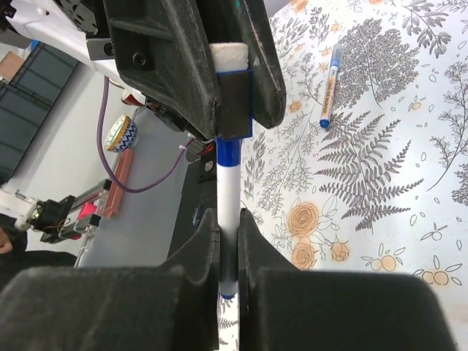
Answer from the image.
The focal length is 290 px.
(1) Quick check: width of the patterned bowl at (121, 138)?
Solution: Somewhere near 8.1 cm.
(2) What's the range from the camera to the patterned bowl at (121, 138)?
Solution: Approximately 79.2 cm.
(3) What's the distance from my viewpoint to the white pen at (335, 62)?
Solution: I'd say 37.4 cm.
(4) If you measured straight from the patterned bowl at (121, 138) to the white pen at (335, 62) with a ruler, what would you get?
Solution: ~61.2 cm
